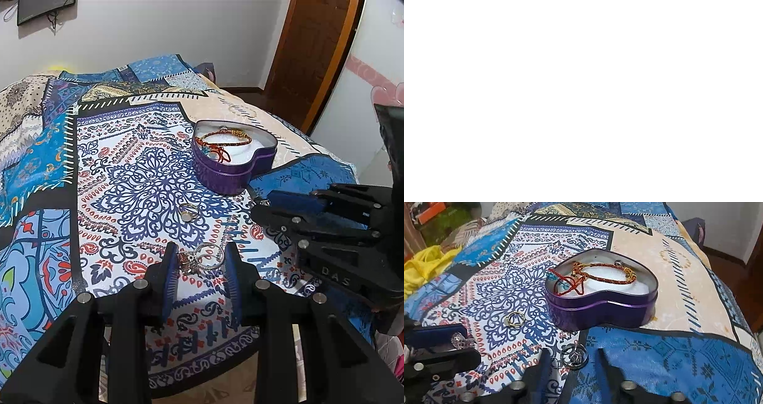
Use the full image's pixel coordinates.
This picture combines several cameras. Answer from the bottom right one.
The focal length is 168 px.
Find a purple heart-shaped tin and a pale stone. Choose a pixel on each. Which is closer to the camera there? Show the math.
Purple heart-shaped tin: pixel (603, 309), depth ≈ 13.3 cm
Pale stone: pixel (514, 319), depth ≈ 16.1 cm
Compare the depths: 13.3 < 16.1
Answer: purple heart-shaped tin
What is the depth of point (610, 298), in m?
0.13
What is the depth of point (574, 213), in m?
0.29
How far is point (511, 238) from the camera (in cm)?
26.8
